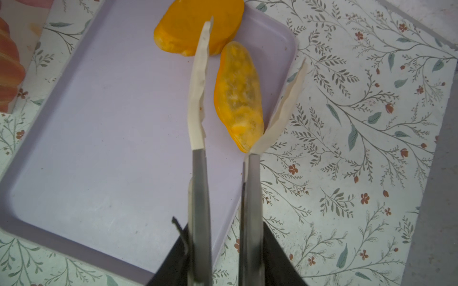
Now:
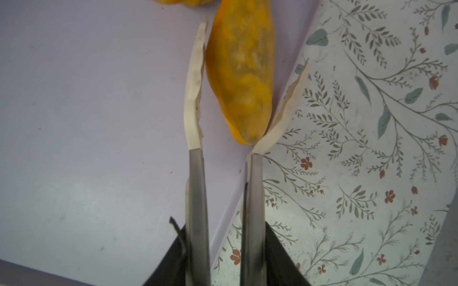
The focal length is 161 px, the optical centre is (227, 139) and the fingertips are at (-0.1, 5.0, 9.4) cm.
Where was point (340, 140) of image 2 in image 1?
[319, 151]
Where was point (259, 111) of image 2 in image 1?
[253, 129]
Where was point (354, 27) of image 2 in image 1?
[322, 70]
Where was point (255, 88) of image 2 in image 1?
[248, 114]
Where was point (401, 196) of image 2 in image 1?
[375, 198]
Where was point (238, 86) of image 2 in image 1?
[236, 115]
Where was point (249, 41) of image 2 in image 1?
[239, 86]
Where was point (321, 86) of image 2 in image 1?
[301, 111]
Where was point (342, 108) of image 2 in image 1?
[318, 127]
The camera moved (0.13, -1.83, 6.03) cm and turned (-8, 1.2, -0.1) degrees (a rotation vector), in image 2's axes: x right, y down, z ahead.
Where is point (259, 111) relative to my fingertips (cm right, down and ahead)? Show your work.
Same point in image 1: (253, 129)
Lens distortion: small
With the camera's turn undone = (253, 129) rotated by (8, -1.2, 0.1) degrees = (250, 106)
Disparity in x = 250 − 259 = -9 px, too small to triangulate
Estimated depth ≈ 13.2 cm
Right of the camera = (x − centre x) × depth / focal length = (259 − 227) × 13.2 / 161 = 2.6 cm
Down from the camera = (y − centre y) × depth / focal length = (111 − 139) × 13.2 / 161 = -2.3 cm
Offset = (right, down, depth) − fingertips = (2.6, -2.3, 13.2) − (-0.1, 5.0, 9.4) = (2.7, -7.3, 3.8) cm
Between the fingers? no
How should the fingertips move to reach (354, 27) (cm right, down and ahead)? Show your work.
Same point in image 1: (322, 70)
Lens distortion: small
With the camera's turn undone = (322, 70) rotated by (8, -1.2, 0.1) degrees = (324, 43)
Disparity in x = 324 − 354 = -30 px
Pixels from centre = 324 − 227 = 97 px
Depth = (focal length × move right − pixels from centre × move ahead) / disparity = (161 × 0.13 − 97 × 6.03) / (-30) = (20.93 − 584.91) / (-30) = -563.98 / (-30) = 18.8 cm
Right of the camera ≈ 14.9 cm
Down from the camera ≈ -12.4 cm
Offset = (right, down, depth) − fingertips = (14.9, -12.4, 18.8) − (-0.1, 5.0, 9.4) = (15.0, -17.4, 9.4) cm
Between the fingers? no
